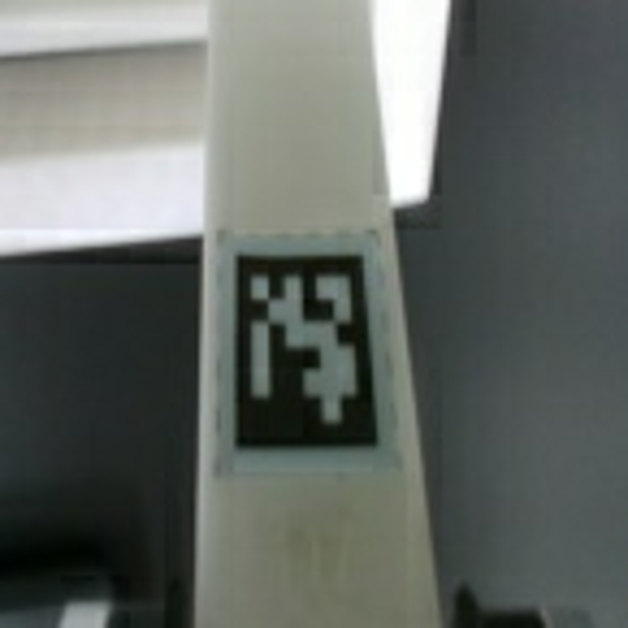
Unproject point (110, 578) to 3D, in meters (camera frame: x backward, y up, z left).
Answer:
(-0.332, -0.073, 0.100)

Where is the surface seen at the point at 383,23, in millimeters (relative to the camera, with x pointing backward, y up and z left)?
(-190, 45, -19)

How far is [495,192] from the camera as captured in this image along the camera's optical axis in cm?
25.9

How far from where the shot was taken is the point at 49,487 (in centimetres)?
30.5

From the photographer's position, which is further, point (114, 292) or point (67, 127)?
point (114, 292)

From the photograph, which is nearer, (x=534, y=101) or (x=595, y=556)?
(x=534, y=101)

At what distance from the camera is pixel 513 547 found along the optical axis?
1.170ft

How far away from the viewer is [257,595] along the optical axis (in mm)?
77

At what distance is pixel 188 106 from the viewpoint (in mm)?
205

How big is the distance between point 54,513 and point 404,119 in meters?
0.203

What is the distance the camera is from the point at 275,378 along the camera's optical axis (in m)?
0.084

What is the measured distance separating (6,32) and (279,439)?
0.138 metres

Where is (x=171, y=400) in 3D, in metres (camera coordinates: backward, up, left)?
(-0.290, -0.021, 0.061)

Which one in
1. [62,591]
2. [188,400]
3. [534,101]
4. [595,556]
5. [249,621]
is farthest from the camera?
[595,556]

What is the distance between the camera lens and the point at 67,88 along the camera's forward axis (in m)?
0.208

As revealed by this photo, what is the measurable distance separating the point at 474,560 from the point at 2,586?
23.3cm

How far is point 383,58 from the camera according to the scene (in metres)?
0.194

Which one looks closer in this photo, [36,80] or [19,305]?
[36,80]

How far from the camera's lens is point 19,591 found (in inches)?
12.59

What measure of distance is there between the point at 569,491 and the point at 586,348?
0.058 meters

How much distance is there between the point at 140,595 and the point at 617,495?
0.238 m

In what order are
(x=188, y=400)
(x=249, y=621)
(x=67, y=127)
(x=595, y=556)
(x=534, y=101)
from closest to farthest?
(x=249, y=621) < (x=67, y=127) < (x=534, y=101) < (x=188, y=400) < (x=595, y=556)

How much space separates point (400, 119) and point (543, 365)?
0.129m
